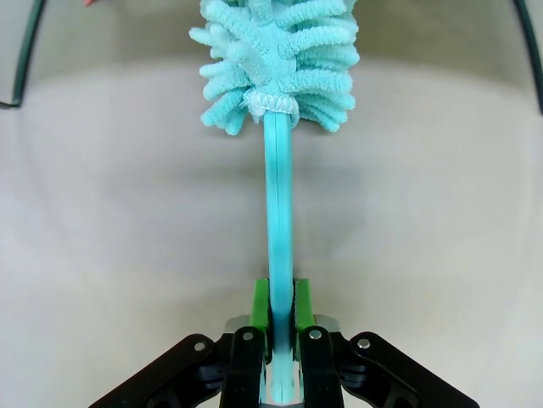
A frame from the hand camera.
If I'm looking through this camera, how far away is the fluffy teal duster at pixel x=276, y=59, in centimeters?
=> 11.6
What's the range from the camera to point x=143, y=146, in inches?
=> 6.5
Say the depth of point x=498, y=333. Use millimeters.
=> 176
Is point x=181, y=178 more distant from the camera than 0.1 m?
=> Yes.
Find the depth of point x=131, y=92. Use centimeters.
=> 16.2
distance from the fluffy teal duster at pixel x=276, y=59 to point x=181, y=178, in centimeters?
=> 8.5
